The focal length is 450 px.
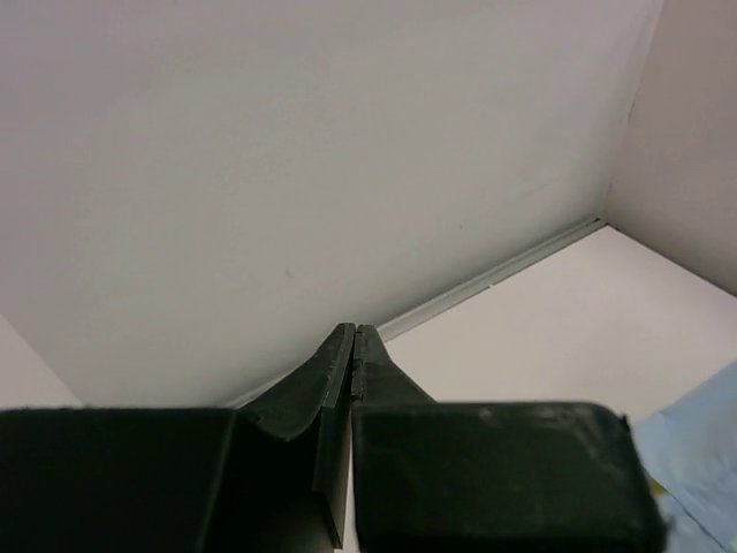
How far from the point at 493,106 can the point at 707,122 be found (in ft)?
1.553

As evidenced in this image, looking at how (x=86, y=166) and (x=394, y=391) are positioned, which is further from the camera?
(x=86, y=166)

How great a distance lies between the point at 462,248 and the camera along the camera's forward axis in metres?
1.003

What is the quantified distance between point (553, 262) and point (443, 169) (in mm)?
418

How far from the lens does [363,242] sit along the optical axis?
0.830m

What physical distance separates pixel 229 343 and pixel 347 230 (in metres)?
0.287

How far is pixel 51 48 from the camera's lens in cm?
43.9

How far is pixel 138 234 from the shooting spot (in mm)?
594

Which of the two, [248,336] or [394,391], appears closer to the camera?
[394,391]

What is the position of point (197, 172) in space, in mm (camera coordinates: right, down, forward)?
(-229, -145, 589)

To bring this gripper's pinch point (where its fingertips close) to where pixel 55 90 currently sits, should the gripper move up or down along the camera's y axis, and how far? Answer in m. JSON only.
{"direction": "up", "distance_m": 0.215}

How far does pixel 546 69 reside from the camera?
83.0 centimetres

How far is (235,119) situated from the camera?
0.577 m

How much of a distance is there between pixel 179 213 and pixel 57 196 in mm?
139

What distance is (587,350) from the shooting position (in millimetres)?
877

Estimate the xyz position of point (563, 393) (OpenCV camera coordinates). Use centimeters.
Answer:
(34.8, 20.1, 81.2)

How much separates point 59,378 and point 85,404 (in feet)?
0.256

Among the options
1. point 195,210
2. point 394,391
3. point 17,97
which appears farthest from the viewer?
point 195,210

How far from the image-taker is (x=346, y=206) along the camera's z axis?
2.493ft

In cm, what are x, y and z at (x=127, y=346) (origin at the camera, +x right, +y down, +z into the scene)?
(-37.2, 9.7, 68.0)

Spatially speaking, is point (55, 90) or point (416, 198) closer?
point (55, 90)

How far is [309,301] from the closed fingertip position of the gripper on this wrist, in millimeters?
698

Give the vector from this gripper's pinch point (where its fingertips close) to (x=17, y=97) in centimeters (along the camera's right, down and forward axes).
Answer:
(-35.0, -20.3, 29.8)

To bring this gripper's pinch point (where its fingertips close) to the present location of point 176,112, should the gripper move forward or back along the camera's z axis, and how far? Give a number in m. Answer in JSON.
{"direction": "forward", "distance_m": 0.385}

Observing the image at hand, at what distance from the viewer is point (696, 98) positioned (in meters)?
0.905

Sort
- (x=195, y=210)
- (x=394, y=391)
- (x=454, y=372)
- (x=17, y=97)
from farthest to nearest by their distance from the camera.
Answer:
(x=454, y=372) → (x=195, y=210) → (x=17, y=97) → (x=394, y=391)

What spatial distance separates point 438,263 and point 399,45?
46.7 cm
